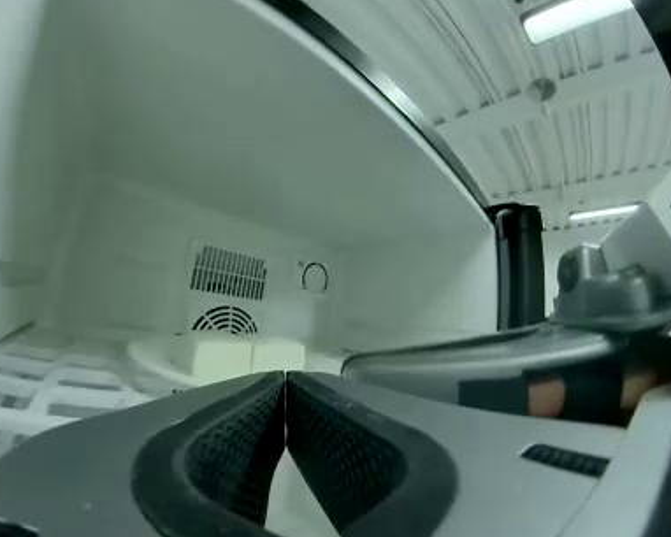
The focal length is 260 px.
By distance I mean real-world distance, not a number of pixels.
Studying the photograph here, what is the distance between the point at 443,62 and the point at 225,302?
358.3cm

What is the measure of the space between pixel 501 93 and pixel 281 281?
3992mm

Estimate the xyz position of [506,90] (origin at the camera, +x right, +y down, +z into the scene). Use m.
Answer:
(2.238, -2.143, 2.717)

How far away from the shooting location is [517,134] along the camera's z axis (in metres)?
3.070

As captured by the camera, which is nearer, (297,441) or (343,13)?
(297,441)

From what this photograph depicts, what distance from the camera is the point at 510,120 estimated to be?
2823mm

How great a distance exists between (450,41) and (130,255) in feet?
11.379

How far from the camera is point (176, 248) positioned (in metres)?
0.240

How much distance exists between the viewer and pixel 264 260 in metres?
0.314

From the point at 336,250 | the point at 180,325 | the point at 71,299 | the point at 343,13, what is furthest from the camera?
the point at 343,13

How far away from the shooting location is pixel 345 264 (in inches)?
15.72

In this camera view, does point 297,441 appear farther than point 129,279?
No

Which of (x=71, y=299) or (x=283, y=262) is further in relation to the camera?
(x=283, y=262)

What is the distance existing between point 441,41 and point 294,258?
331.5 centimetres

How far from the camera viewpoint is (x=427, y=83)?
2877 mm

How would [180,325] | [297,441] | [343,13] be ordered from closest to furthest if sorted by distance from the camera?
1. [297,441]
2. [180,325]
3. [343,13]

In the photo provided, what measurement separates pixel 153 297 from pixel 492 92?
4083mm

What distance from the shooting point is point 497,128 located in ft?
10.034

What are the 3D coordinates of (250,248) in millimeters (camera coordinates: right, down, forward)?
(-100, -23, 300)

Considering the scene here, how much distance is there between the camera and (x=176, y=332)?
0.791ft

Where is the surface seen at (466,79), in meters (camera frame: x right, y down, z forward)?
(1.698, -2.250, 2.729)

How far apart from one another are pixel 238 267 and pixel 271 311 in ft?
0.235

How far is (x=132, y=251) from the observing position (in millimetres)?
209
